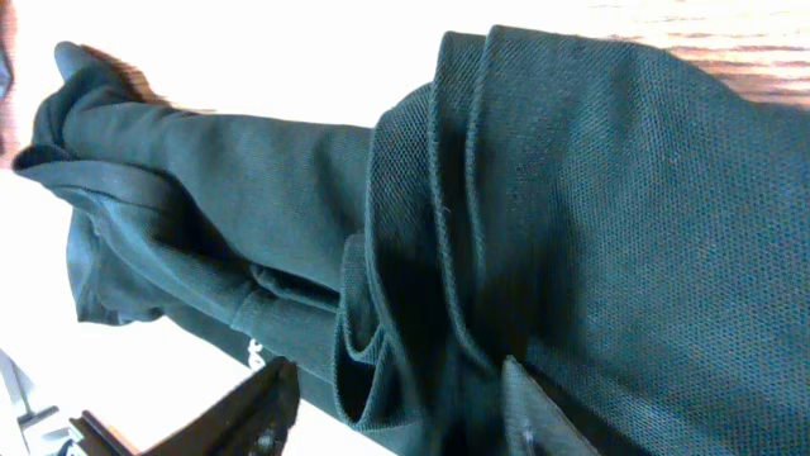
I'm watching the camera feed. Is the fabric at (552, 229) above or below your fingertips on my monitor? above
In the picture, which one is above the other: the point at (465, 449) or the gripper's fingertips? the gripper's fingertips
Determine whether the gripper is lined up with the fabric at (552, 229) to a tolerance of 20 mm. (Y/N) N
